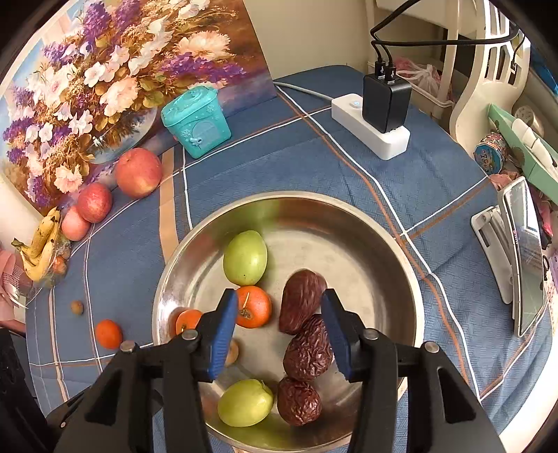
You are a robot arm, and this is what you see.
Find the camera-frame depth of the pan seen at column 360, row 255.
About 176 mm.
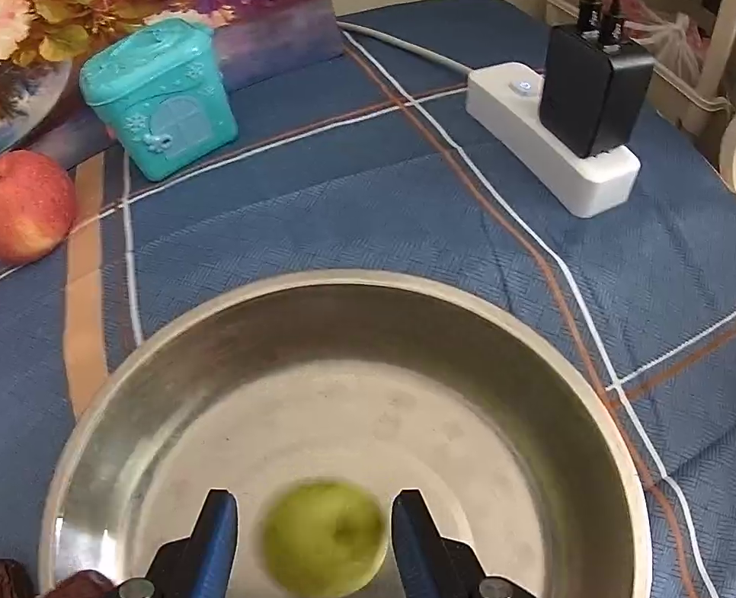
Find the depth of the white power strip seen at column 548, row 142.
About 233 mm.
